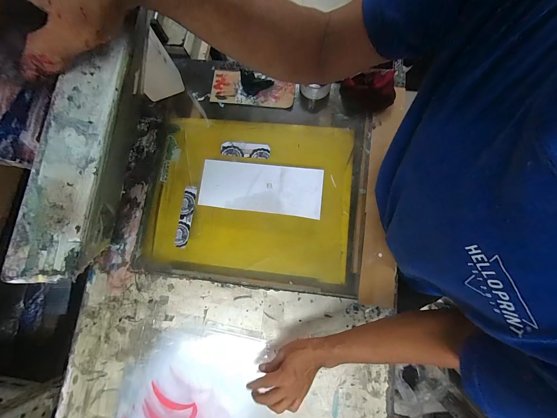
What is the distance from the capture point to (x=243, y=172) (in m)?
0.591

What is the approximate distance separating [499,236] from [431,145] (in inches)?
4.73

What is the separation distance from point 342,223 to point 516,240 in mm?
428

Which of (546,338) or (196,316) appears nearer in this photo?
(546,338)

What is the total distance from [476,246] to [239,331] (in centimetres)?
47.5

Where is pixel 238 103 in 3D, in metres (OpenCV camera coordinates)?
(-0.104, -0.273, 0.620)

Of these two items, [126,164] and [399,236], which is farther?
[126,164]

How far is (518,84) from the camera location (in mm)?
172

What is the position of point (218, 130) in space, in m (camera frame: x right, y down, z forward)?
(-0.165, -0.214, 0.653)

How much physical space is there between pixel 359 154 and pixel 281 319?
427mm

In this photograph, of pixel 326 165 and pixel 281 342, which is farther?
pixel 326 165

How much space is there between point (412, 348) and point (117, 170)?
709 millimetres

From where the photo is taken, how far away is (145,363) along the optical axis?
524mm

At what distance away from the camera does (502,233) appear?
7.42 inches

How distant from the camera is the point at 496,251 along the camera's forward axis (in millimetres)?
198

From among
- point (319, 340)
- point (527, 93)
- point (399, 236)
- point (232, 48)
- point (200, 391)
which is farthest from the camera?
point (200, 391)

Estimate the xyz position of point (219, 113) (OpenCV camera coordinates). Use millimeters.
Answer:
(-158, -255, 640)

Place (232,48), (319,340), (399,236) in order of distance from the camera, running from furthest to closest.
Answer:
(319,340)
(399,236)
(232,48)

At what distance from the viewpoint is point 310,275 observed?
579mm

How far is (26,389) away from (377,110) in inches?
39.15

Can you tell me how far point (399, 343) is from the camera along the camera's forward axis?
0.385 m

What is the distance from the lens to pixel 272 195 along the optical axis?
22.82 inches

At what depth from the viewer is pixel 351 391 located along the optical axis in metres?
0.500
